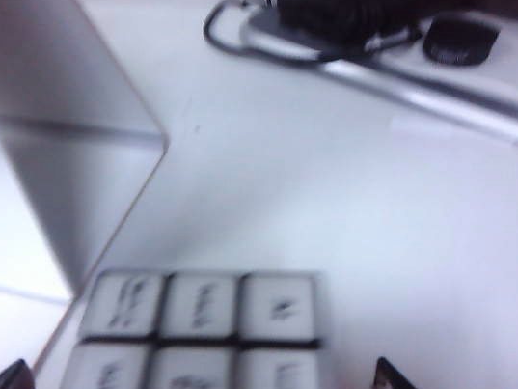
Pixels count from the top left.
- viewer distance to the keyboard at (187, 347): 9.7 centimetres
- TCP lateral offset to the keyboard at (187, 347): Left by 0.3 centimetres
